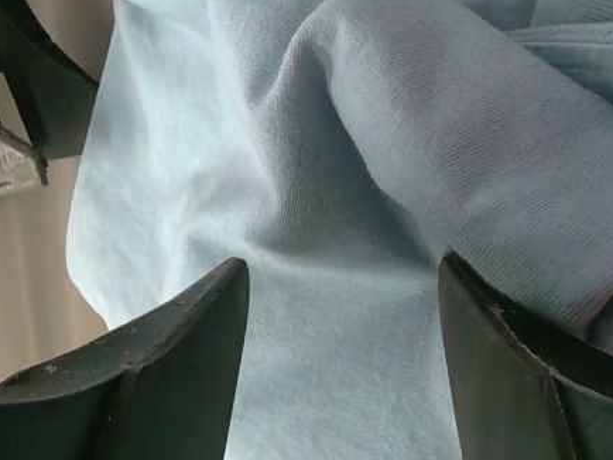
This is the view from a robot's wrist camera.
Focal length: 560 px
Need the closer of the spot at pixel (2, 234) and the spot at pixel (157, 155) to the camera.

the spot at pixel (157, 155)

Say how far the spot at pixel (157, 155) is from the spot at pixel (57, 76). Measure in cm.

around 11cm

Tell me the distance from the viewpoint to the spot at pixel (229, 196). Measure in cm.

around 18cm

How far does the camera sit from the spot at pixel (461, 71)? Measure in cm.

around 11cm

